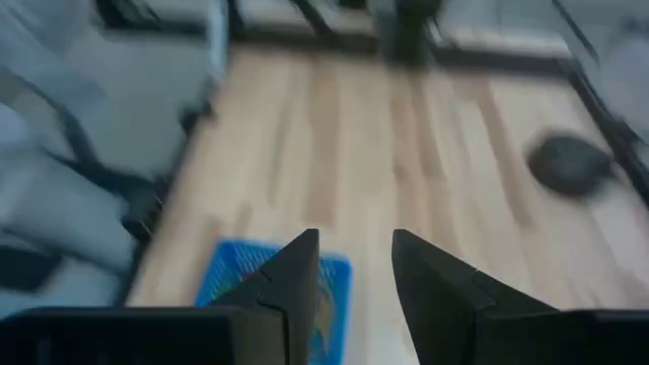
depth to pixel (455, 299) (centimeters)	7
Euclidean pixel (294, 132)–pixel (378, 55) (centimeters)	28
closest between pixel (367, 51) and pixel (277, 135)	pixel (277, 135)
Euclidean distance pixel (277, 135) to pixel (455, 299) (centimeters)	49
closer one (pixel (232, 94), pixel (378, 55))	pixel (232, 94)
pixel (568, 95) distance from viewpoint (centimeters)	66
